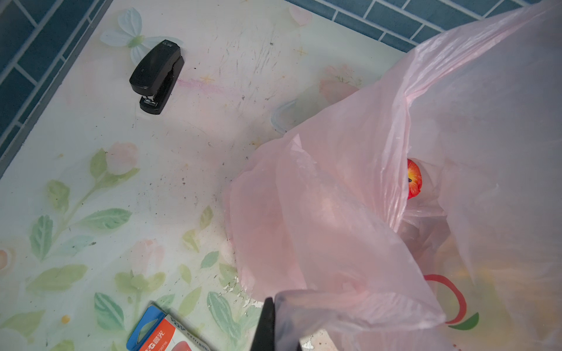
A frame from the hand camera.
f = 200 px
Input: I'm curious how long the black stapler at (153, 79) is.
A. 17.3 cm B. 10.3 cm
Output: B
